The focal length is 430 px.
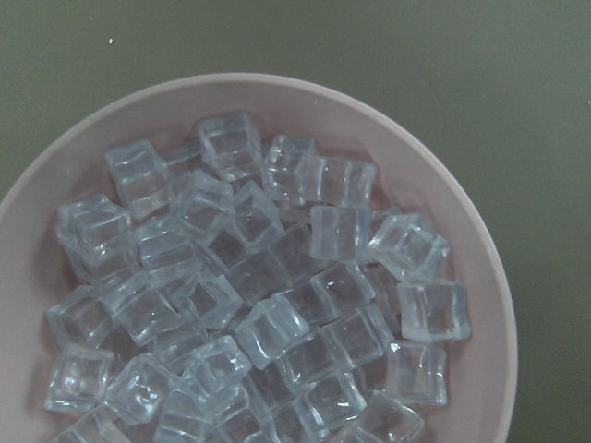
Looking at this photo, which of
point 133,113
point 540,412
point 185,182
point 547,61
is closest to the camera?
point 133,113

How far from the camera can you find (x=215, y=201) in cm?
18.4

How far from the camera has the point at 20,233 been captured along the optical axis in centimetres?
16.4

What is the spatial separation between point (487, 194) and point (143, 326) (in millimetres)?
201

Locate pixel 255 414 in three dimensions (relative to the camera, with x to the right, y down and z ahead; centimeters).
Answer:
(-1.8, 8.5, 19.1)

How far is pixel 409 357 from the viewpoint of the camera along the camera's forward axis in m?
0.180

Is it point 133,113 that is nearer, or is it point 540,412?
point 133,113

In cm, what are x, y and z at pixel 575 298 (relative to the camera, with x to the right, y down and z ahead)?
(16.2, 4.3, 24.7)

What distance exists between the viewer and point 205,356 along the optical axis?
0.188 m

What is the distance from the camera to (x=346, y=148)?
18.0cm

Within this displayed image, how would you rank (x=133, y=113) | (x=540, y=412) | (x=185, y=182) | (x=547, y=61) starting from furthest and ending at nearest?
(x=547, y=61) → (x=540, y=412) → (x=185, y=182) → (x=133, y=113)

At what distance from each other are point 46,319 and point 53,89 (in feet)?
0.502

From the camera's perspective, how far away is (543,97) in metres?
0.259

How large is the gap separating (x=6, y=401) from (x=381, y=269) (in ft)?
0.523

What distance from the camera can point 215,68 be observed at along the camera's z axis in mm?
264

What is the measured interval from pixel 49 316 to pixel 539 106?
0.286 m

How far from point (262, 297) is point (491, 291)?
0.098 metres

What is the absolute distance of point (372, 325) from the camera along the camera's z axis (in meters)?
0.189

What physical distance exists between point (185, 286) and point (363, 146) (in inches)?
3.91

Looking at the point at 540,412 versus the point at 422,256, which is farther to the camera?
the point at 540,412

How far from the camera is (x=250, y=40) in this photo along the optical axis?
0.870 ft

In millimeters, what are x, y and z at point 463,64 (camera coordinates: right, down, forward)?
(102, -98, 262)

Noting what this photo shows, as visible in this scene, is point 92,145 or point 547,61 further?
point 547,61
